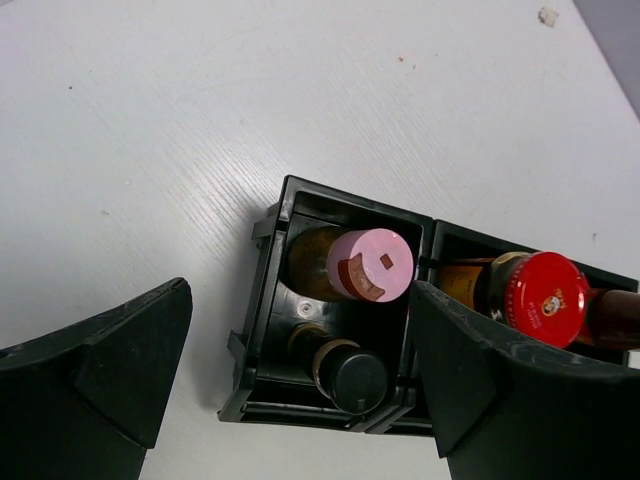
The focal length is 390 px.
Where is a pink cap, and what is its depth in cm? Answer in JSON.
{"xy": [370, 262], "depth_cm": 24.5}
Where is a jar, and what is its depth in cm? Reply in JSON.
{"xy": [532, 292], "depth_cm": 25.1}
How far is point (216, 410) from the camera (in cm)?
31.3
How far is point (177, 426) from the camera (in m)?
0.302
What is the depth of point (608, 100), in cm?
48.9
